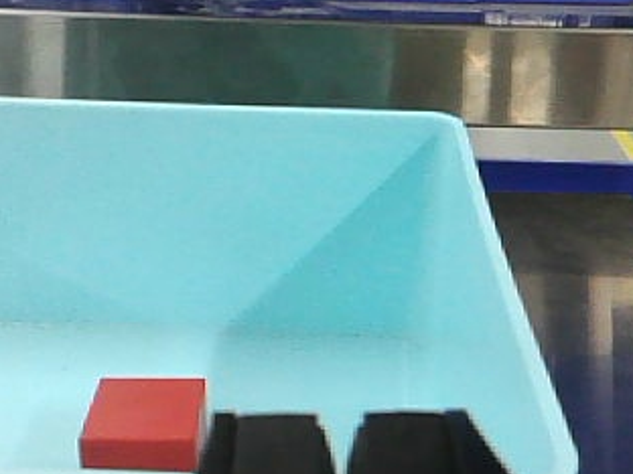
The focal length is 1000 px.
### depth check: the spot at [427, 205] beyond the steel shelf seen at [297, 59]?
nope

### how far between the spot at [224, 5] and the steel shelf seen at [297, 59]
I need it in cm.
approx. 9.2 centimeters

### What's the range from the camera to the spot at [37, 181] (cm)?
approx. 40.2 centimeters

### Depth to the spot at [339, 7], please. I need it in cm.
approx. 62.1 centimeters

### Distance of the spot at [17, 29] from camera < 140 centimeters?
yep

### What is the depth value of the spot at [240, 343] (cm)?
approx. 41.2 centimeters

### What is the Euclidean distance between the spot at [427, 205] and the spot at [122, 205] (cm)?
approx. 12.2 centimeters

